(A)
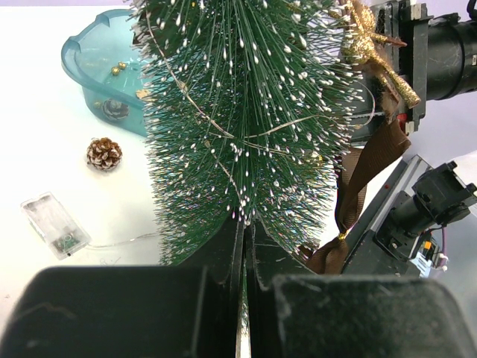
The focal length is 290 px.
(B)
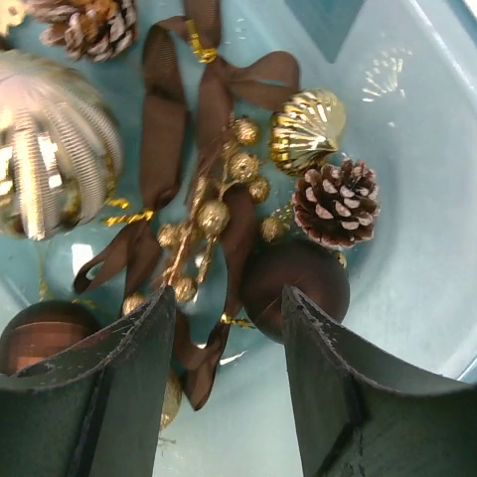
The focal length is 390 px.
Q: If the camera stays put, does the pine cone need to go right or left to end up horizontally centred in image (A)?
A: right
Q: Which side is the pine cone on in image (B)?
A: right
